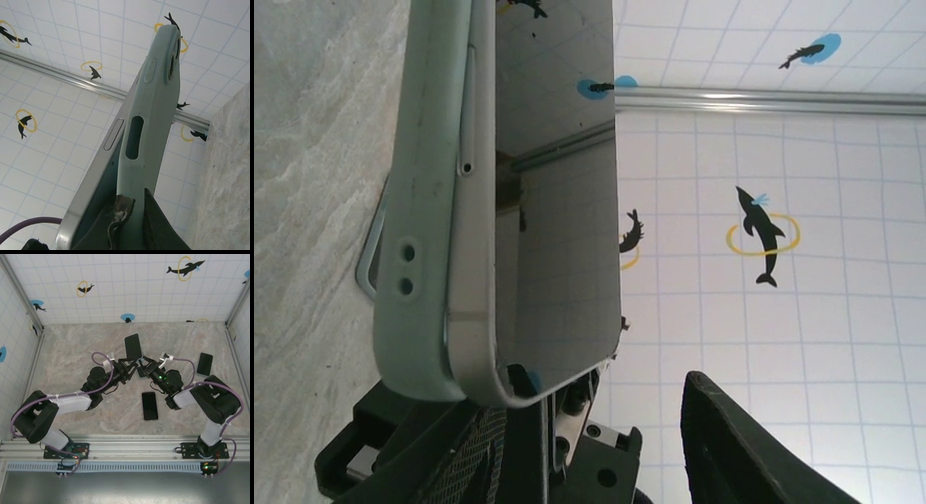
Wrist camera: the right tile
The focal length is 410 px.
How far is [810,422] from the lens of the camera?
0.680 metres

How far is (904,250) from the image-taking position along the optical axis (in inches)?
29.21

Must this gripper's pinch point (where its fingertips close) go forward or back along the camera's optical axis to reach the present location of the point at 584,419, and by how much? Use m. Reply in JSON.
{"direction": "forward", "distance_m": 0.051}

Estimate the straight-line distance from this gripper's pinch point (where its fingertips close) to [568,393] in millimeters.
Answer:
55

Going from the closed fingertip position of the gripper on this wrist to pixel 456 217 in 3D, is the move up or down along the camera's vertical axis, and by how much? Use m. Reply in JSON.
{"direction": "up", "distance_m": 0.038}

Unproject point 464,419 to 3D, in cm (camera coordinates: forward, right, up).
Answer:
(7.1, -2.2, -2.9)

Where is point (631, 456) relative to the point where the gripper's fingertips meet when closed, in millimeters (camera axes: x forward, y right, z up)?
(56, 14, -42)

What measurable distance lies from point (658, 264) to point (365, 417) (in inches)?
24.16

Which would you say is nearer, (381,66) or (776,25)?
(381,66)

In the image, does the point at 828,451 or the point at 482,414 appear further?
the point at 828,451

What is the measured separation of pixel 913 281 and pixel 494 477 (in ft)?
2.901

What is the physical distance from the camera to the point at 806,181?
0.762 metres

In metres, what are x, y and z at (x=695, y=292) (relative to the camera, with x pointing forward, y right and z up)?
(0.716, 0.185, -0.067)

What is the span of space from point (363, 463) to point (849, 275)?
806 millimetres

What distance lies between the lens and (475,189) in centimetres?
6.2

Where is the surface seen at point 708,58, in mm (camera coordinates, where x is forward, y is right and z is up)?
(680, 200, 326)

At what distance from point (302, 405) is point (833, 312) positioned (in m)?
0.767

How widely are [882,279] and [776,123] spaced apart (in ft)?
1.128

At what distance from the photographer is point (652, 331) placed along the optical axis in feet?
2.295

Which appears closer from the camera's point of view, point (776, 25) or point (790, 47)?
point (776, 25)

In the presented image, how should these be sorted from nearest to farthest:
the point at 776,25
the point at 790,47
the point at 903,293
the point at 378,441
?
1. the point at 378,441
2. the point at 776,25
3. the point at 790,47
4. the point at 903,293

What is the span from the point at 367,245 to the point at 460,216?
42.1cm

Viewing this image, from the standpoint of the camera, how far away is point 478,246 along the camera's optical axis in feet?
0.201

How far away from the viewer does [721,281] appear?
72.1 cm

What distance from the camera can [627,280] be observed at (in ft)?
2.347

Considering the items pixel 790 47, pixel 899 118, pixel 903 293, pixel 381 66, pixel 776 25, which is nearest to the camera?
pixel 381 66

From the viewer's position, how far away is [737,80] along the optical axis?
2.410 feet
